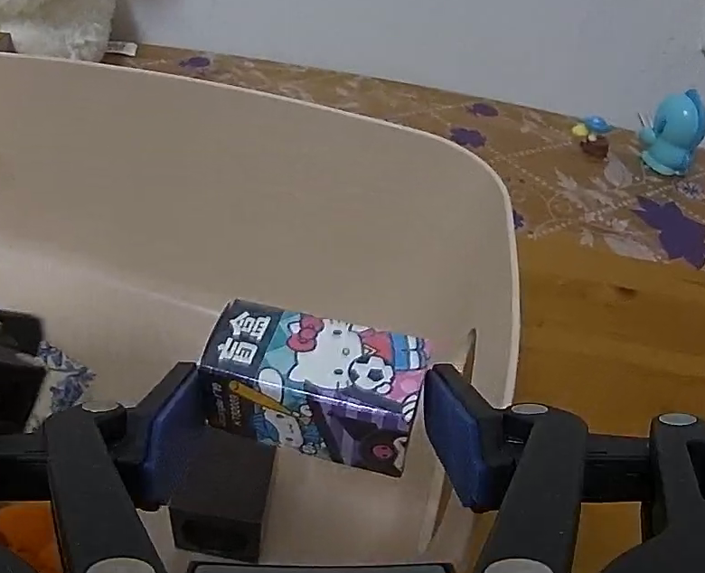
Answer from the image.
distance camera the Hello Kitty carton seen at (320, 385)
roughly 131mm
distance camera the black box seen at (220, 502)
roughly 217mm
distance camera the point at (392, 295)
roughly 289mm
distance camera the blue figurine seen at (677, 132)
roughly 471mm
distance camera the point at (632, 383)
roughly 326mm
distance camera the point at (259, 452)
roughly 236mm
